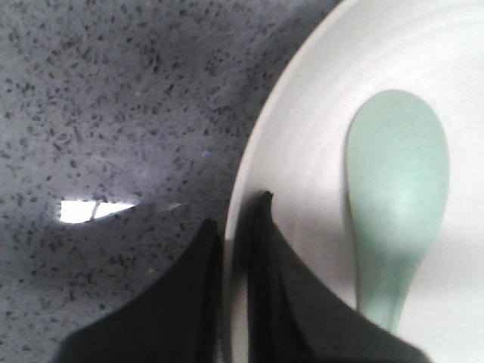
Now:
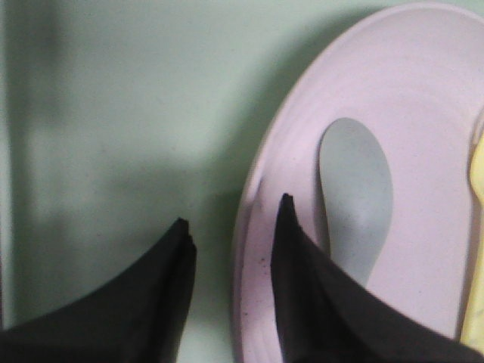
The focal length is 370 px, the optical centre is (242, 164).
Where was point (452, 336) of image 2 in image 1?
out of view
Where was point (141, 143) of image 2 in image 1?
out of view
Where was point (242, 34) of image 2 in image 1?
out of view
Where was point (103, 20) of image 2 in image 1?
out of view
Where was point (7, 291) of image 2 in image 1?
out of view
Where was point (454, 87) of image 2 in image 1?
out of view
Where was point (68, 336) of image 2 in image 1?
on the gripper
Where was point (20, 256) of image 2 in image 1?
out of view
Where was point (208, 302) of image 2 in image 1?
out of view
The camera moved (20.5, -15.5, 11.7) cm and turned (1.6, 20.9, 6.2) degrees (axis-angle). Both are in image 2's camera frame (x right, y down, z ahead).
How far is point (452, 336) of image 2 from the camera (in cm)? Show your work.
Match in image 1: out of view, so can't triangulate
Depth ≈ 20.2 cm
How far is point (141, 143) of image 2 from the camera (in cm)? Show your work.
Match in image 1: out of view, so can't triangulate
Depth ≈ 12.8 cm
